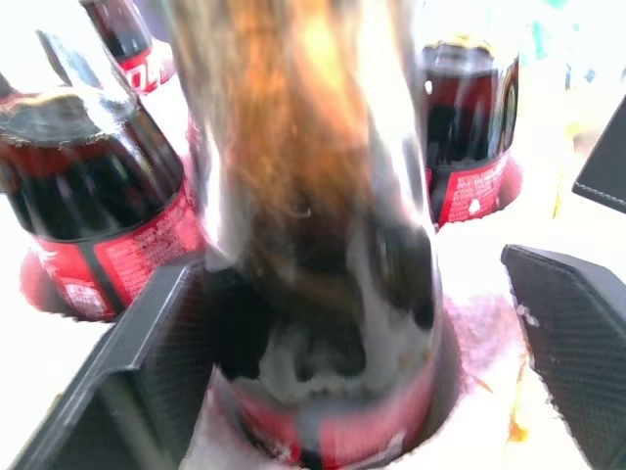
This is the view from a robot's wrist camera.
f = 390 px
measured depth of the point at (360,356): 2.8 in
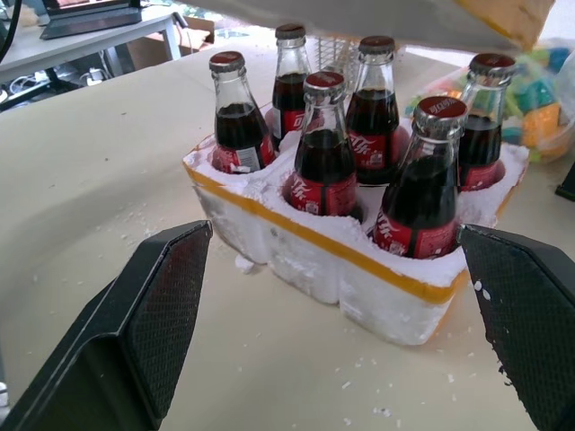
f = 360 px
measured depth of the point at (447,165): 8.0 in
